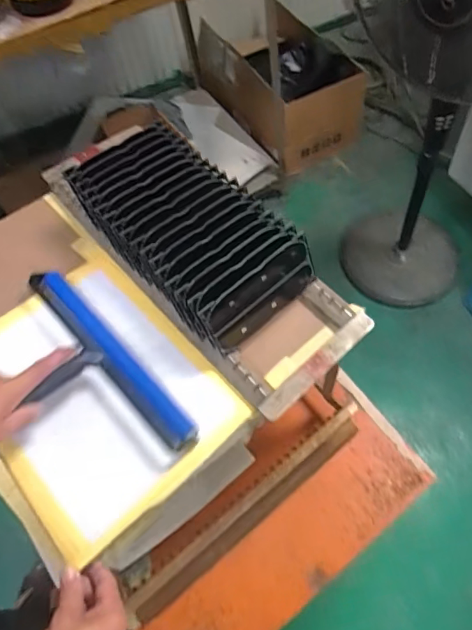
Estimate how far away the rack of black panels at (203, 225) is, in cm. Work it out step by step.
Edges: (106, 146), (271, 318)
Real span ≈ 32.4 cm
Span in the image = √((271 − 106)² + (318 − 146)²) = 238 px
Focal length ≈ 480 px
Depth = focal length × real span / span in the image = 480 × 32.4 / 238 = 65.3 cm
